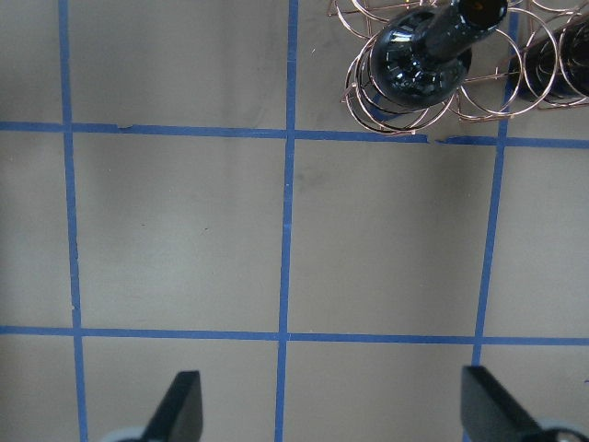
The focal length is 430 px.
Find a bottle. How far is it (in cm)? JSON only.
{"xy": [420, 54], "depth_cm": 28.3}
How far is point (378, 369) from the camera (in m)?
0.52
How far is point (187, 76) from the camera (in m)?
0.46
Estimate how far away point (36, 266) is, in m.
0.49
